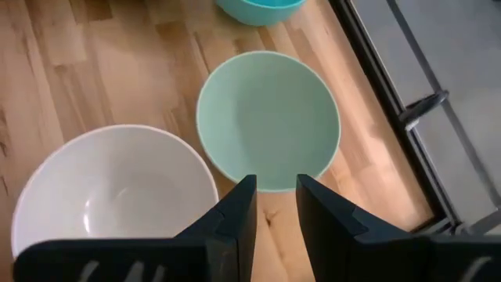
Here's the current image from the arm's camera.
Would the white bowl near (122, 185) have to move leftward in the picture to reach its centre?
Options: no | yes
no
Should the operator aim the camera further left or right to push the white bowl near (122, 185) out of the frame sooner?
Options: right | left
right
